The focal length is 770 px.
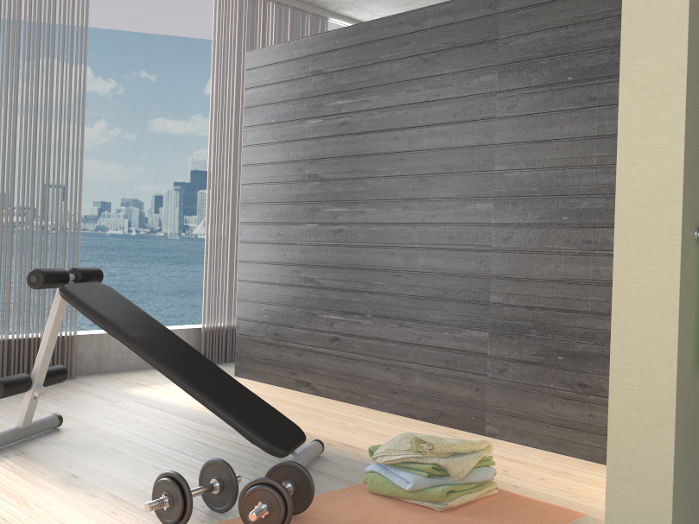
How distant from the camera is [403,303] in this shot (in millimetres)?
4035

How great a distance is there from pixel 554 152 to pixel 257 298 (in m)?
2.23

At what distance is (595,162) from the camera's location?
10.8 ft

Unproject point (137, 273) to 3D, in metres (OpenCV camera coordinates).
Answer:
(-9.13, 0.48, 33.07)

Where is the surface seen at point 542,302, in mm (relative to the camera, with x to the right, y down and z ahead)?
(868, 182, 3456)

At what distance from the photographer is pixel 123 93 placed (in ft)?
107

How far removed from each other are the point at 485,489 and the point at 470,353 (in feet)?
3.52

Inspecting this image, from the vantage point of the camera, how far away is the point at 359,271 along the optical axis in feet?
14.0

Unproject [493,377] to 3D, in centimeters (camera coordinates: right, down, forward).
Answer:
(68, 55, 364)

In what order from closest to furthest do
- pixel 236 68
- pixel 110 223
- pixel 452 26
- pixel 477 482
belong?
pixel 477 482 → pixel 452 26 → pixel 236 68 → pixel 110 223

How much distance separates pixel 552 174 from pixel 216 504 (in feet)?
6.58

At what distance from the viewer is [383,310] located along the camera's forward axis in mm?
4140

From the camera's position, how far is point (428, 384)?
391 cm

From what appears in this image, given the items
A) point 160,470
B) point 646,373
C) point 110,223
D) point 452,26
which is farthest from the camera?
point 110,223

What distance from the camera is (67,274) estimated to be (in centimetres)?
318

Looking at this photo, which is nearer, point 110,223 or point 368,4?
point 368,4

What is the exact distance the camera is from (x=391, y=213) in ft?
13.5

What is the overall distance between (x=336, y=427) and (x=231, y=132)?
2624 mm

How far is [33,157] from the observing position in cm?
453

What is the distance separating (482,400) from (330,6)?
3615 mm

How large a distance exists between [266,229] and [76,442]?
195 centimetres

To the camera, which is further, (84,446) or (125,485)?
(84,446)
